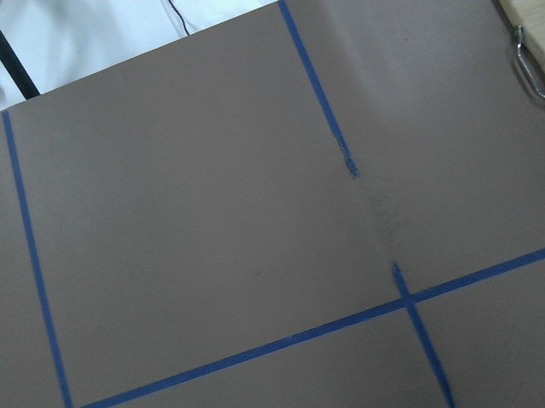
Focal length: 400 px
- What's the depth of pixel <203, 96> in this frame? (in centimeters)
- The camera is 49.8cm from pixel <203, 96>.
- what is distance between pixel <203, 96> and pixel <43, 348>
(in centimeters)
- I get 35.9cm.
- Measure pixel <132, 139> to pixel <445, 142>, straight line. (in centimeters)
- Just about 37.7cm.
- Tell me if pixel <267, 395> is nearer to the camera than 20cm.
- No
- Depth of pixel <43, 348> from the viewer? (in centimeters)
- 46.4cm or so.
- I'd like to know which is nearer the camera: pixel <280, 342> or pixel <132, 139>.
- The nearer one is pixel <280, 342>.
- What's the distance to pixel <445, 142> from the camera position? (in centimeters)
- I'd estimate 44.8cm.
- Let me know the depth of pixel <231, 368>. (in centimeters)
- Looks like 43.3cm.
